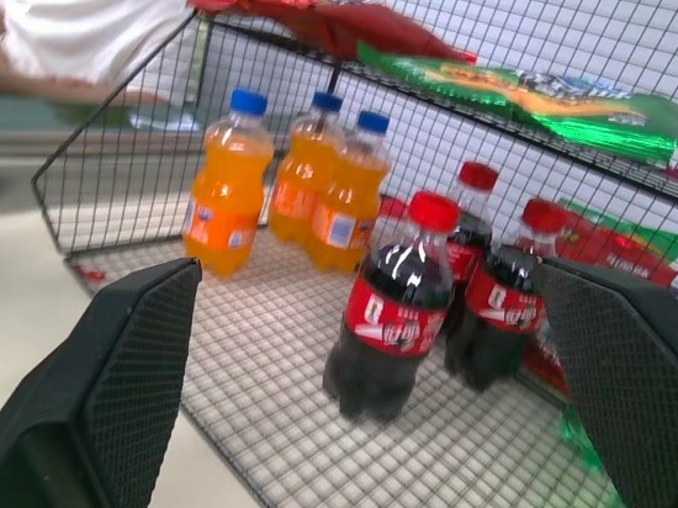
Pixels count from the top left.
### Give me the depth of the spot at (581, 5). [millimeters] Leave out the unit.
795

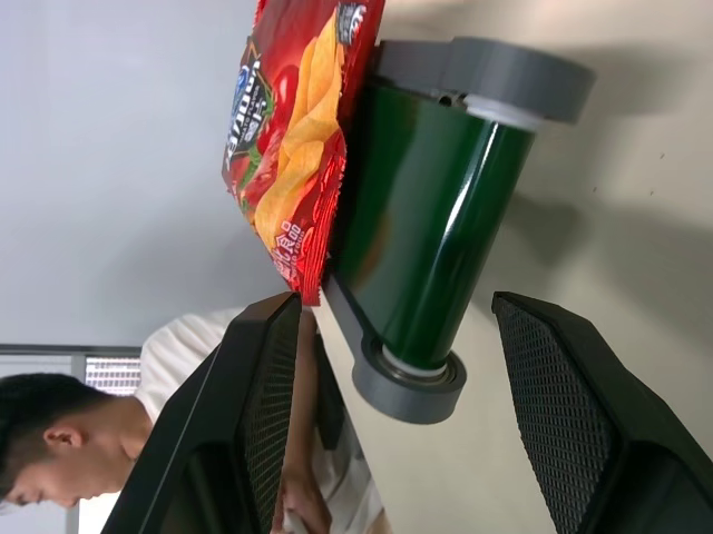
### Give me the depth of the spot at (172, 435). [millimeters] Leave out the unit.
61

